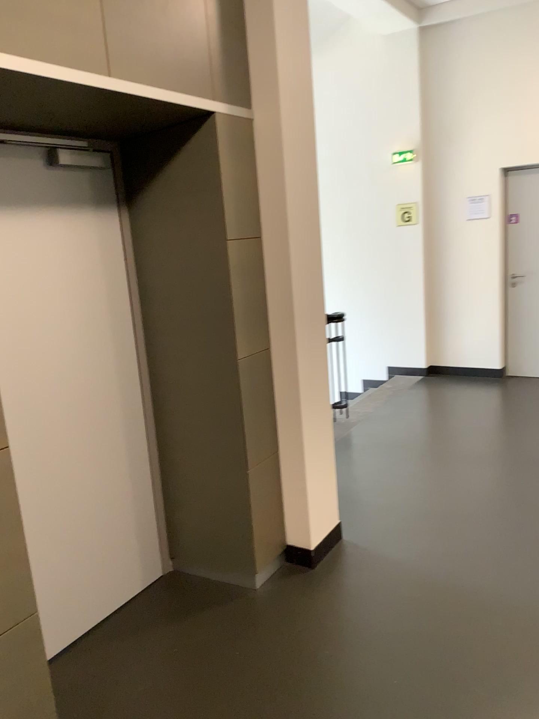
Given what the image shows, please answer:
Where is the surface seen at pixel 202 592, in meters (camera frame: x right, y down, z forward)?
(-0.30, 1.11, 2.75)

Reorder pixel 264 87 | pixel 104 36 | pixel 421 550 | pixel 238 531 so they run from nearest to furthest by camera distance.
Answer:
1. pixel 104 36
2. pixel 264 87
3. pixel 238 531
4. pixel 421 550

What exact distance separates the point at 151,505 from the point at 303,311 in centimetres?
117

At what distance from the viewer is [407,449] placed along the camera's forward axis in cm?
425

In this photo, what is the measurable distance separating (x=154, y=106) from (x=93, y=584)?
194 cm

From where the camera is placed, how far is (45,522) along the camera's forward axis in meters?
2.31

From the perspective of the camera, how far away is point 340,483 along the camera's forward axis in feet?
12.4

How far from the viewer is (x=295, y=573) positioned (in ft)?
9.30

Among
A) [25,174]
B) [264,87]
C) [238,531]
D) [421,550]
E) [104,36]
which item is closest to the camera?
[104,36]

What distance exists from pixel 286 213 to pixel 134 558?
171cm

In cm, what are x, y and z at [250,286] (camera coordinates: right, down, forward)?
(-8, -28, 256)

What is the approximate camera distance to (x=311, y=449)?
2863 mm

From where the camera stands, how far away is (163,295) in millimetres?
2664

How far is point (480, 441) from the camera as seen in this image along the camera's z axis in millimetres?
4262

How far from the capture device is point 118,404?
262 centimetres

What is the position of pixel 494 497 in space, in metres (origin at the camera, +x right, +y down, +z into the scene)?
(1.29, 0.83, 3.41)

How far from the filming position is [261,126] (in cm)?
250

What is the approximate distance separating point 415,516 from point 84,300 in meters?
2.10

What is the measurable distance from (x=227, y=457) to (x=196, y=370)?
16.3 inches

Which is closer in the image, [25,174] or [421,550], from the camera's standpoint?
[25,174]

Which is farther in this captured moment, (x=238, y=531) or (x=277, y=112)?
(x=238, y=531)

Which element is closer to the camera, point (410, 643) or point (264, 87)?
point (410, 643)

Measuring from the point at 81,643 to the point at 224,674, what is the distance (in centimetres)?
63
